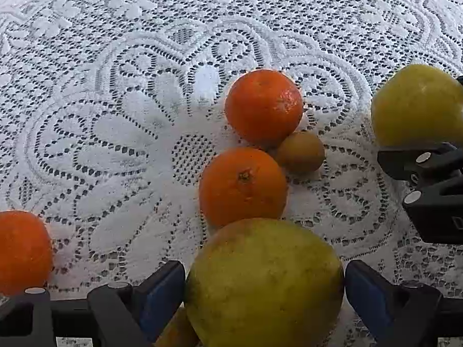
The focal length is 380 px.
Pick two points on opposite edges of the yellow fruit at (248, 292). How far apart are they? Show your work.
Actual size ≈ 5.6 cm
Edges: (186, 285), (340, 303)
Size in pixels = √((340 − 186)² + (303 − 285)²) = 155 px
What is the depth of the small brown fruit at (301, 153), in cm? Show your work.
Actual size ≈ 2.4 cm
Edges: (286, 138), (317, 169)
Size in pixels = √((317 − 286)² + (169 − 138)²) = 44 px
Depth = focal length × actual size / size in pixels = 380 × 2.4 / 44 = 20.7 cm
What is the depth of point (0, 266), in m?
0.152
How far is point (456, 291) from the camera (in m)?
0.192
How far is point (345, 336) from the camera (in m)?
0.180
